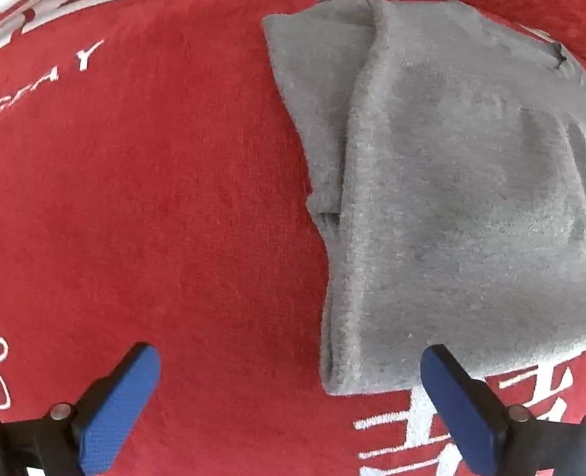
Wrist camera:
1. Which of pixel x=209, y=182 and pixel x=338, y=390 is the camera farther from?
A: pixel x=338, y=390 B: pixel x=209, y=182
B
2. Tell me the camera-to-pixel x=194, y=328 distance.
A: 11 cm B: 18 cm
B
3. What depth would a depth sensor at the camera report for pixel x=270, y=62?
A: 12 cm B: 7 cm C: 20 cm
C
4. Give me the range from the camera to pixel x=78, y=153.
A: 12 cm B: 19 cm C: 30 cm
B
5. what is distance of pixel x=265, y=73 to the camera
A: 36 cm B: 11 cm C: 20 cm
C
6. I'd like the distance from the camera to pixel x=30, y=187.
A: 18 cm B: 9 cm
A
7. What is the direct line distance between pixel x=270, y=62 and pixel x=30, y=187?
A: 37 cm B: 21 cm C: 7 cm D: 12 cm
B
